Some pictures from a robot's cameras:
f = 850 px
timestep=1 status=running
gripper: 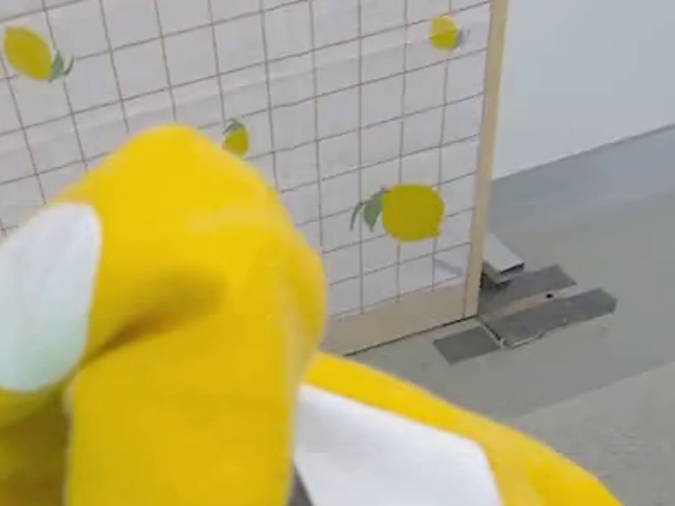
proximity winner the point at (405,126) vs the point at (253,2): The point at (253,2).
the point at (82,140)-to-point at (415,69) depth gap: 13.5 cm.
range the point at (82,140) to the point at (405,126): 35.9 cm.
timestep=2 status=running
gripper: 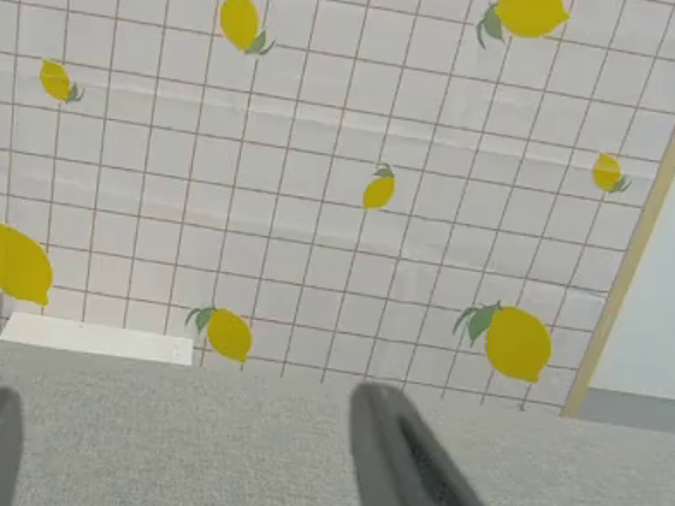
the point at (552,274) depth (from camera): 102.9 cm.
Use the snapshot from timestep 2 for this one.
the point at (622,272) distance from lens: 103.9 cm.
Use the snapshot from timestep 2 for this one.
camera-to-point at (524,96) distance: 95.5 cm.
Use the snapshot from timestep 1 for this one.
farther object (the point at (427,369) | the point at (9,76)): The point at (427,369).
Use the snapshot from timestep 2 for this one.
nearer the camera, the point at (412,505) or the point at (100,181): The point at (412,505).
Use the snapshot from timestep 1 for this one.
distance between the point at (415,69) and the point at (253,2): 20.3 cm.
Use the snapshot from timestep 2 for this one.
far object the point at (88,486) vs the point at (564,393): The point at (564,393).
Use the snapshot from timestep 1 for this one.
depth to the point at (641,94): 136.0 cm.
